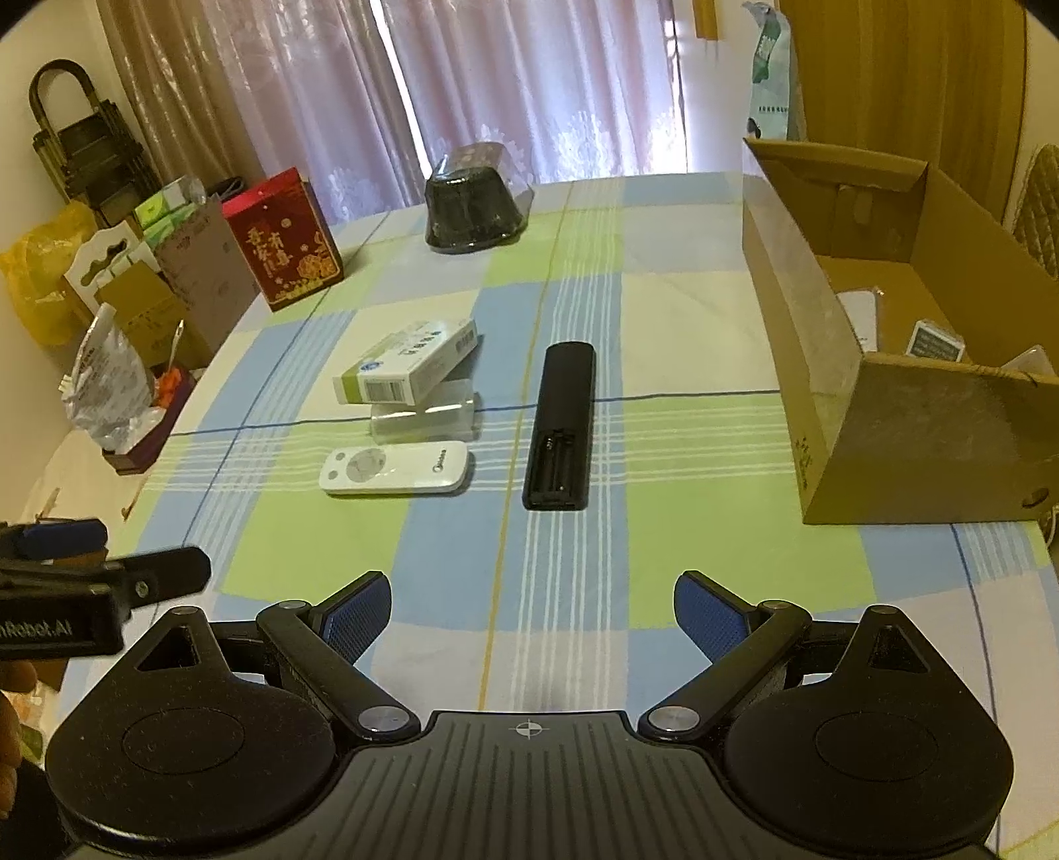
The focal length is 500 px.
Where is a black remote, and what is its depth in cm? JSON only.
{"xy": [559, 424], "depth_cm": 33.5}
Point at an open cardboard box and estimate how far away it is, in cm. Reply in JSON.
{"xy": [855, 370], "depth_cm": 17.5}
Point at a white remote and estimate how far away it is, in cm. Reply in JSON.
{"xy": [396, 470], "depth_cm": 33.5}
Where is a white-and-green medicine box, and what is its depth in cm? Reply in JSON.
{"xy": [408, 364], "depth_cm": 33.8}
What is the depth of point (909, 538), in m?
0.24
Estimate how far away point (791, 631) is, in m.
0.08
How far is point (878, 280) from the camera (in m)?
0.39
